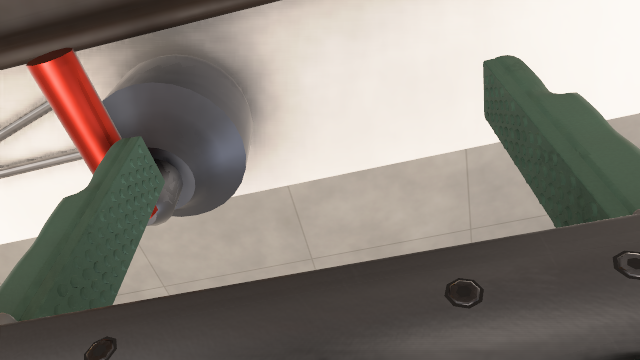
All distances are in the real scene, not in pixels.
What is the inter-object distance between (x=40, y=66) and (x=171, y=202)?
0.213 ft

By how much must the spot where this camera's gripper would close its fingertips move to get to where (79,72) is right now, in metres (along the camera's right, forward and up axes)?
(-0.071, -0.011, 0.015)

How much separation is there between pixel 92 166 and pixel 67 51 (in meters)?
0.037

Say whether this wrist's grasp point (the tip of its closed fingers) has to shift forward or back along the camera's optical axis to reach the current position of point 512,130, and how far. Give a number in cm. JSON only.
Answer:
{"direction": "back", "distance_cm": 2.8}

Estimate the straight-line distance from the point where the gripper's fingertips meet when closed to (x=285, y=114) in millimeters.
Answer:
100

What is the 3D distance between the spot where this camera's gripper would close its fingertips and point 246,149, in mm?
67

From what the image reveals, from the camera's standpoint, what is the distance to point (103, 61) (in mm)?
230

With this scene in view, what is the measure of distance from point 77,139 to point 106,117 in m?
0.011

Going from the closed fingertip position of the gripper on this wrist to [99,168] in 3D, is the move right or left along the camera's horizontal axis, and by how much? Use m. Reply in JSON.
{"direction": "left", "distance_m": 0.064}

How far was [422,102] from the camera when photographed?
0.809 ft

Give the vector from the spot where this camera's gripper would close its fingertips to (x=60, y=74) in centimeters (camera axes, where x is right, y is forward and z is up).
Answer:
(-7.4, -1.5, 1.3)

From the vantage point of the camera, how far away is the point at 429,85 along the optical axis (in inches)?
9.50

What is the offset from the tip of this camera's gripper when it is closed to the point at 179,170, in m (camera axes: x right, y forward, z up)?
(-0.055, 0.037, -0.014)

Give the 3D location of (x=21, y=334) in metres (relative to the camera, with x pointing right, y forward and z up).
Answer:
(-0.046, 0.071, -0.024)

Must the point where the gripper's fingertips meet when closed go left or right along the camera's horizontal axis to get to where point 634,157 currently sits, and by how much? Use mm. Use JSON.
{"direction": "right", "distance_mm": 64}

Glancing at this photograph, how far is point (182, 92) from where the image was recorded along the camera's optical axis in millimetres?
190

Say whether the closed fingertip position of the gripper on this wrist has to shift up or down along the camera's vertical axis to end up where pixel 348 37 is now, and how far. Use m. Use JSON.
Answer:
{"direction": "up", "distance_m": 0.052}

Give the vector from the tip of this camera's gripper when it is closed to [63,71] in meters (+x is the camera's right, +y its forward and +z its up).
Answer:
(-0.073, -0.015, 0.014)

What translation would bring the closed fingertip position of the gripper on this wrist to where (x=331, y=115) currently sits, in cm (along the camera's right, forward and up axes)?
(0.9, 9.8, 1.7)

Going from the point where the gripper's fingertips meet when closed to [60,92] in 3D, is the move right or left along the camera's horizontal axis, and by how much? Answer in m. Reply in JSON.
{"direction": "left", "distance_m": 0.075}
